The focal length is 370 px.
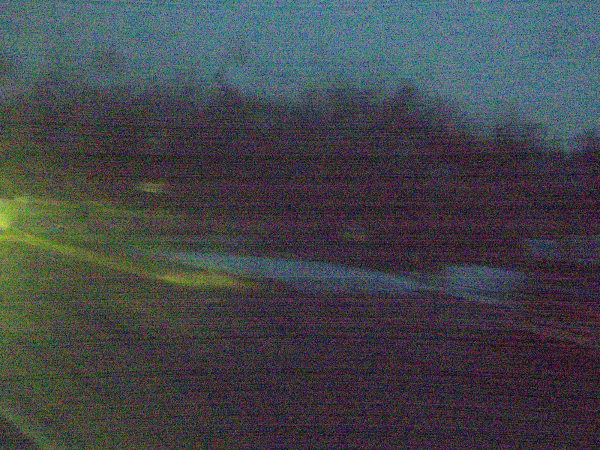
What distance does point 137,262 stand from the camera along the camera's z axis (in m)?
7.78

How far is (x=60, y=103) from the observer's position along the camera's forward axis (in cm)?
903

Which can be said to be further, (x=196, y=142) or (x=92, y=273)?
(x=196, y=142)

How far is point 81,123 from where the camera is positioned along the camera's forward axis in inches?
401

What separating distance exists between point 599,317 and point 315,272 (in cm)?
653

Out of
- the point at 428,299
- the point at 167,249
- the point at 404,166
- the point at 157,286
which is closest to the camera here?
the point at 157,286

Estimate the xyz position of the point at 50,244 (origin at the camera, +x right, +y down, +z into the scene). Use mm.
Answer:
(-6431, 477, 9516)

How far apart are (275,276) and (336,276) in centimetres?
224

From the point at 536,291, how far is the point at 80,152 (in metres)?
11.1

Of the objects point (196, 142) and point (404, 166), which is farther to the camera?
point (196, 142)

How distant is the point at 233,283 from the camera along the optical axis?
24.8 feet

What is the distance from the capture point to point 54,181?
10.1m

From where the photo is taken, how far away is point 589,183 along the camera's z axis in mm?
38985

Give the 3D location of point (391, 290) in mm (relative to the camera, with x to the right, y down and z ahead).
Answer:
(2382, 1634, 9582)

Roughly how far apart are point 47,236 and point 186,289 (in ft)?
18.3

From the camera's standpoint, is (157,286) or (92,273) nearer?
(157,286)

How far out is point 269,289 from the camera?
777 centimetres

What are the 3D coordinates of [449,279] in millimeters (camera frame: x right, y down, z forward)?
(5471, 1926, 13505)

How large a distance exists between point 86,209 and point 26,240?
5.65 feet

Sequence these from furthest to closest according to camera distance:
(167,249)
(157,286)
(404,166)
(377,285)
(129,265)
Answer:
(404,166), (167,249), (377,285), (129,265), (157,286)

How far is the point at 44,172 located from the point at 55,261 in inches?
105

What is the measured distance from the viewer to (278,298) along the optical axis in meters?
7.40

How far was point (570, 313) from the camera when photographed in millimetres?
4613
